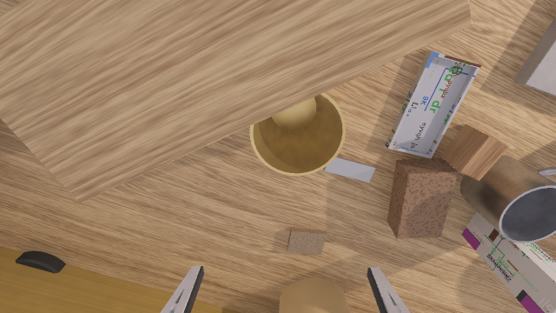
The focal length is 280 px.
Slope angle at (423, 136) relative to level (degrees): 0 degrees
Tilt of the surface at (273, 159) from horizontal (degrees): 81 degrees
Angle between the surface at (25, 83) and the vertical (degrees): 90 degrees
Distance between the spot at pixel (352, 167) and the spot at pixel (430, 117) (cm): 11 cm
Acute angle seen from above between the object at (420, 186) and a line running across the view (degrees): 87 degrees
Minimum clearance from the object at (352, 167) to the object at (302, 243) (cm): 10 cm
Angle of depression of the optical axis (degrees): 64 degrees
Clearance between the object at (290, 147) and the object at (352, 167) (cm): 5 cm
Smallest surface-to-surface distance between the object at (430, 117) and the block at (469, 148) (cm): 2 cm
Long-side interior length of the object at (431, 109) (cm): 11 cm
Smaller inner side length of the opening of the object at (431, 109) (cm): 5 cm
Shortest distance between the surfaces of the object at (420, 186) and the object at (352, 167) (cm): 3 cm
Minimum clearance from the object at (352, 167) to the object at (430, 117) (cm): 3 cm
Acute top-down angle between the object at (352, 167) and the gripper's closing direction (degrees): 17 degrees
